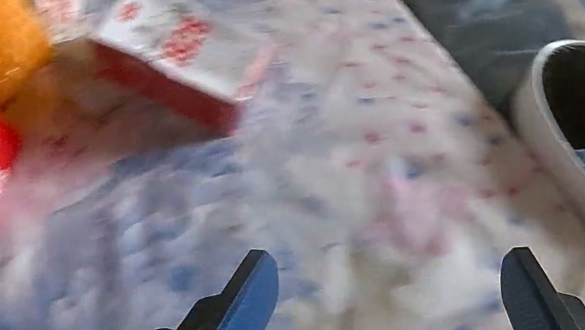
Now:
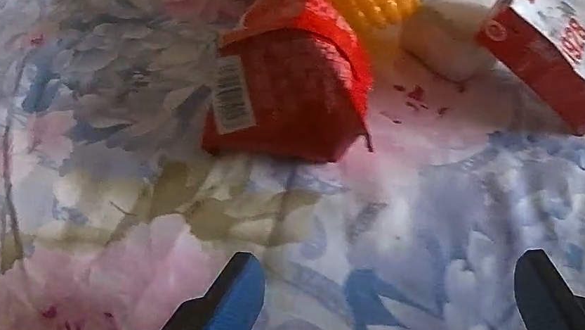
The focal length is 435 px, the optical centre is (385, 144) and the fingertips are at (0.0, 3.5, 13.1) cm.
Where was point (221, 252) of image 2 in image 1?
out of view
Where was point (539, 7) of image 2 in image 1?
[140, 21]
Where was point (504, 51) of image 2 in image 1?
[119, 75]
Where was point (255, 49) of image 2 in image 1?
out of view
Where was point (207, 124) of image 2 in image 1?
out of view
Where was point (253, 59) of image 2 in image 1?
out of view
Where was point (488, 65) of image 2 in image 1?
[122, 92]
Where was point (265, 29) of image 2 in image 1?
out of view
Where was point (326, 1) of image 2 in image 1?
out of view
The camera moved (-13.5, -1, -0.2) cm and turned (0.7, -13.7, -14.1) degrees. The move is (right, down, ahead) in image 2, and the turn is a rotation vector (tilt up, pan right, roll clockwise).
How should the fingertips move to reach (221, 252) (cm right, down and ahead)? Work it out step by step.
Match in image 1: out of view, so can't triangulate
Depth ≈ 14.3 cm
Right of the camera ≈ -5.8 cm
Down from the camera ≈ 3.8 cm
From the fingertips = (right, down, depth) - fingertips = (-5.8, 3.8, 14.3) - (0.0, 3.5, 13.1) = (-5.8, 0.3, 1.2) cm
Would the fingertips close on that exact spot? no
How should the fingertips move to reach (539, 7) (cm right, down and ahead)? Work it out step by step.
Match in image 1: (140, 21)
Lens distortion: too large to triangulate
Depth ≈ 20.4 cm
Right of the camera ≈ 7.8 cm
Down from the camera ≈ -7.0 cm
From the fingertips = (right, down, depth) - fingertips = (7.8, -7.0, 20.4) - (0.0, 3.5, 13.1) = (7.8, -10.5, 7.3) cm
Would the fingertips close on that exact spot? no
